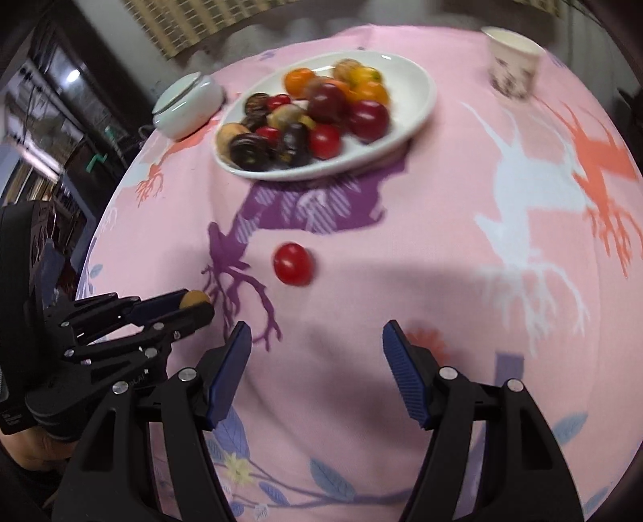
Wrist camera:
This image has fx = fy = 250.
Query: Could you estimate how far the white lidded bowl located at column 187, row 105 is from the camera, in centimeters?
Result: 30.0
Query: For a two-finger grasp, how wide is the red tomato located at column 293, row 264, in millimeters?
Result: 29
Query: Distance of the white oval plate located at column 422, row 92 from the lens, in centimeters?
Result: 19.1
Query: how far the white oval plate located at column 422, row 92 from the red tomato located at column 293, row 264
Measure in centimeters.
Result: 21.3
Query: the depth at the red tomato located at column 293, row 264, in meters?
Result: 0.166
